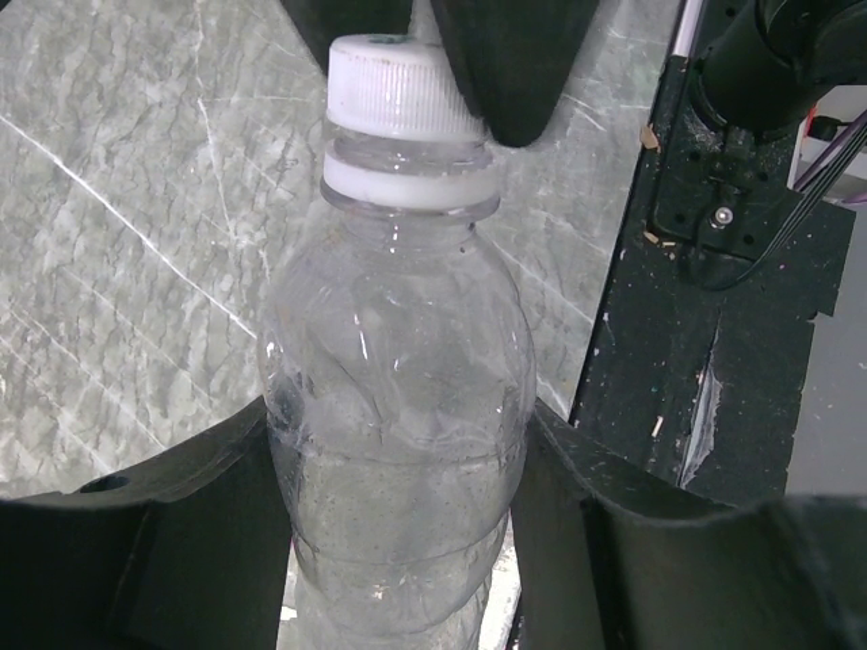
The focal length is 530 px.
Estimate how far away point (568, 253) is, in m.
0.304
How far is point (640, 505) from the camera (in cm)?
6.9
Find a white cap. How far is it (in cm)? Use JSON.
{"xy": [393, 88], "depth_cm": 7.6}
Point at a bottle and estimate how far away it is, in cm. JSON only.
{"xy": [398, 366], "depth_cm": 9.0}
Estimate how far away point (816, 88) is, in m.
0.259
